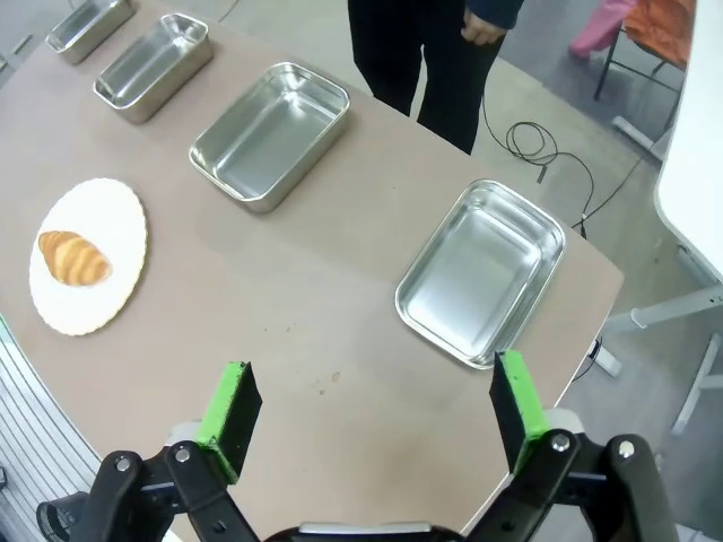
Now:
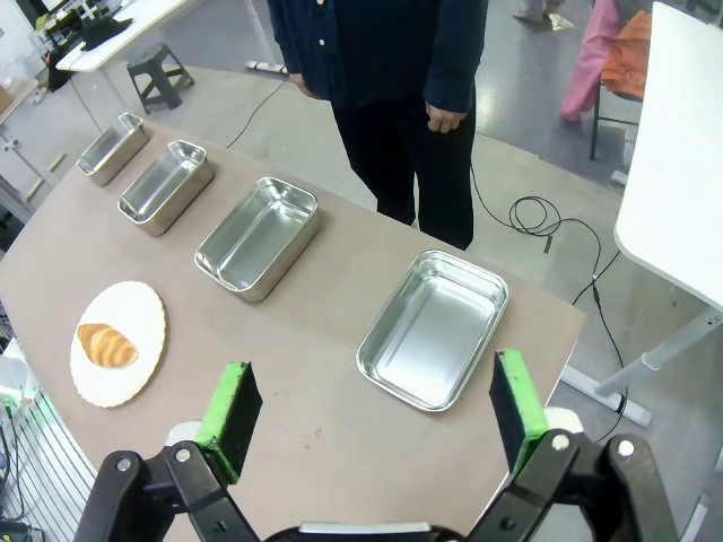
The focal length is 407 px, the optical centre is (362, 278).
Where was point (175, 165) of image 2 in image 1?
[166, 42]
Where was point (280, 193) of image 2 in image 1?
[297, 82]
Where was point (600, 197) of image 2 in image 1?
[600, 138]
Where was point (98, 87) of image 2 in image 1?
out of view
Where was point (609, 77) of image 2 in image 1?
[633, 26]
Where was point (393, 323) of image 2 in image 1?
[431, 257]
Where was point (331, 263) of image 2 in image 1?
[358, 175]
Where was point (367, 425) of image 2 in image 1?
[394, 372]
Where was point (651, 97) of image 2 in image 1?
[696, 65]
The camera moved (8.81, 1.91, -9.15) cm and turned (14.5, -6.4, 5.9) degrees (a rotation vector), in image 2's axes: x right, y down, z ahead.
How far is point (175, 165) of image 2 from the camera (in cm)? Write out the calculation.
Match in image 1: (166, 42)
Lens distortion: too large to triangulate
Depth ≈ 74.4 cm
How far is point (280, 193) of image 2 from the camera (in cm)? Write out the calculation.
Match in image 1: (297, 82)
Lens distortion: too large to triangulate
Depth ≈ 62.4 cm
